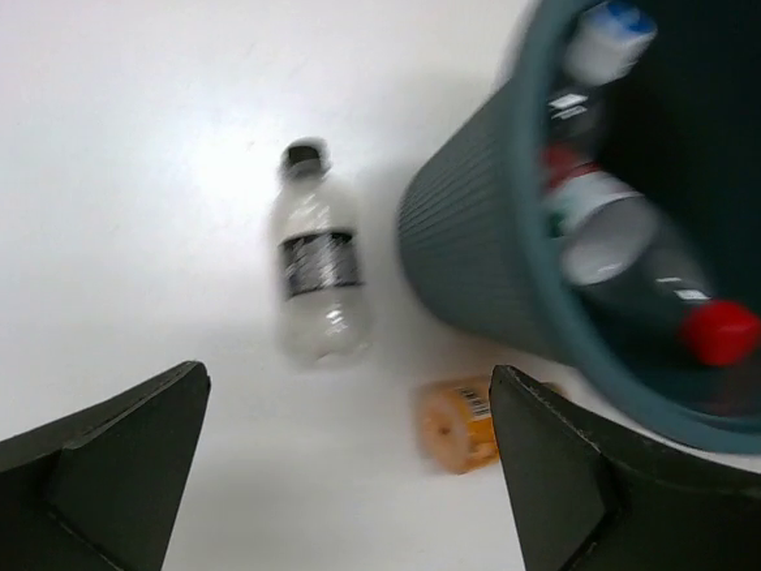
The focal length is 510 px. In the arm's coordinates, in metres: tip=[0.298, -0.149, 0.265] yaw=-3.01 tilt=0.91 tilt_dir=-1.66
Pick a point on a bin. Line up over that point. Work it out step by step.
Bin: at (478, 248)
Spot straight below the gripper: (269, 338)
Gap right in the image ~ 0.082 m
Gap up in the image ~ 0.050 m
Image right, in the arm's axes = (cos(yaw), sin(yaw)) = (cos(-3.01), sin(-3.01)) = (-0.991, -0.131)
Image up, in the arm's axes = (-sin(yaw), cos(yaw)) = (0.131, -0.991)
Move = gap right * image right + gap up * image up = 0.082 * (-0.991, -0.131) + 0.050 * (0.131, -0.991) = (-0.075, -0.060) m
Target = tip + move = (0.298, -0.149) + (-0.075, -0.060) = (0.223, -0.209) m
Distance to move = sqrt((-0.075)**2 + (-0.060)**2) = 0.096 m
Lined up to begin with (within 0.02 m)? 0.096 >= 0.02, so no
